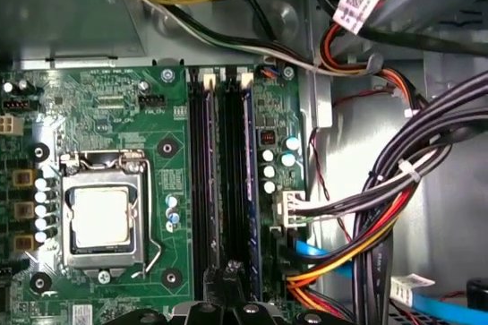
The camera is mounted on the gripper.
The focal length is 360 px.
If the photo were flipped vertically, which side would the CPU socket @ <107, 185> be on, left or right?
left
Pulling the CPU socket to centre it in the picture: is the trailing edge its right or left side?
left
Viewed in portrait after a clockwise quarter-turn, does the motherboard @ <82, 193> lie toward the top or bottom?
top
